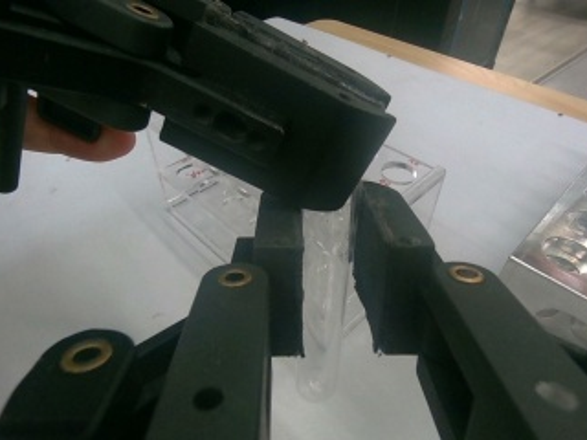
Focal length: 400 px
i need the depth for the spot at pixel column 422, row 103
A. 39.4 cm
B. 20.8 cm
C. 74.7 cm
A.
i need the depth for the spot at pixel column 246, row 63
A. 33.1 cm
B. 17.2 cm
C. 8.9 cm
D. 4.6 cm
C.
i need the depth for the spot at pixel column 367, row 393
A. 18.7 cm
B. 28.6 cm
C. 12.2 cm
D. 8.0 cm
A.
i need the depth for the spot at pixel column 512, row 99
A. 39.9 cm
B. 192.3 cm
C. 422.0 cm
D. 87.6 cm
A.
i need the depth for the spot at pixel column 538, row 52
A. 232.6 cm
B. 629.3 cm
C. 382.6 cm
A.
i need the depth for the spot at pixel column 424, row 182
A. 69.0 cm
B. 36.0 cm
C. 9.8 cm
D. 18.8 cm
D.
